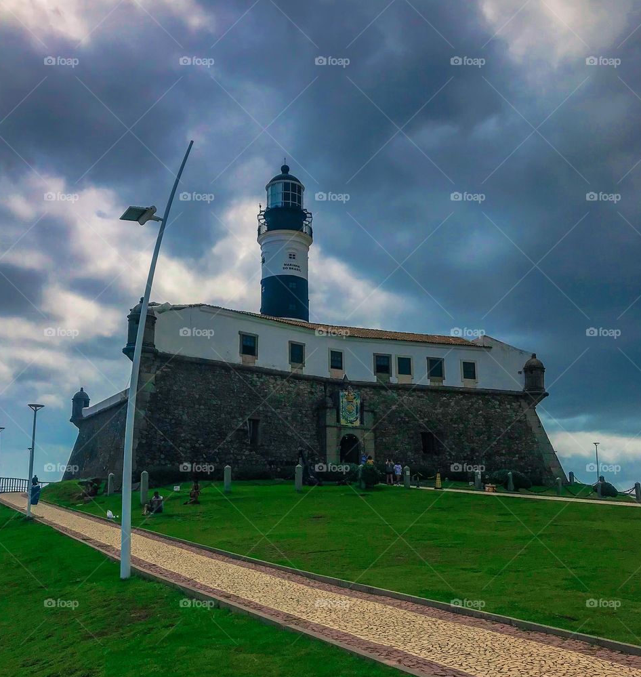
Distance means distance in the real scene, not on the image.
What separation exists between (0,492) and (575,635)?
45932mm

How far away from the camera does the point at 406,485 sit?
29594mm

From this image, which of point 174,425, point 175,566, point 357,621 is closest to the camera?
point 357,621

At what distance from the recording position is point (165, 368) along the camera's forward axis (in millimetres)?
32671

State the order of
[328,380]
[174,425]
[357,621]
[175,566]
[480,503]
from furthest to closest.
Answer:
[328,380] > [174,425] > [480,503] > [175,566] > [357,621]

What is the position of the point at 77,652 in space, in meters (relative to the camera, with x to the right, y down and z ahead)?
(-3.81, 4.93, 9.73)

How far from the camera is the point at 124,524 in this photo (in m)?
13.4

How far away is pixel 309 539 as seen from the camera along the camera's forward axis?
16.8m

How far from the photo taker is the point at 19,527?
22.7 m

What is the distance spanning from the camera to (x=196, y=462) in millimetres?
32398

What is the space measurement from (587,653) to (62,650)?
7.99 meters

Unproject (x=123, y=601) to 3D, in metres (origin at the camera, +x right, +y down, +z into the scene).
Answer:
(-3.63, 4.85, 11.44)

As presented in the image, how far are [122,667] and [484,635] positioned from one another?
500cm

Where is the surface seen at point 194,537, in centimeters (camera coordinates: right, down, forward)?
(-372, 589, 1834)

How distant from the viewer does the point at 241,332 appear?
36458 millimetres

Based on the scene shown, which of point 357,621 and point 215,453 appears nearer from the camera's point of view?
point 357,621

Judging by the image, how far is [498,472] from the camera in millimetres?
33185

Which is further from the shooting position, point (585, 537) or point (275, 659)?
point (585, 537)

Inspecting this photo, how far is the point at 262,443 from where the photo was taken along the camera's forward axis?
35.7m

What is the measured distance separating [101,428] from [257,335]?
11305 mm

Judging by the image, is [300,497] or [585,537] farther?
[300,497]

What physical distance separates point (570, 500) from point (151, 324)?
2163 centimetres

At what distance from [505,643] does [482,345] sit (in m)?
38.2
